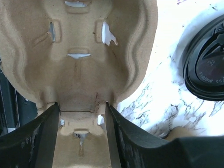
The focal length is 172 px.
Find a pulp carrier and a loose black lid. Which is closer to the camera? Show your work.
Pulp carrier: at (74, 37), depth ≈ 14.0 cm
Loose black lid: at (210, 63), depth ≈ 16.3 cm
Comparison: 14.0 < 16.3
Closer: pulp carrier
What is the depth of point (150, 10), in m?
0.092
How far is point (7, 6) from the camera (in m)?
0.095
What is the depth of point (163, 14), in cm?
14.4
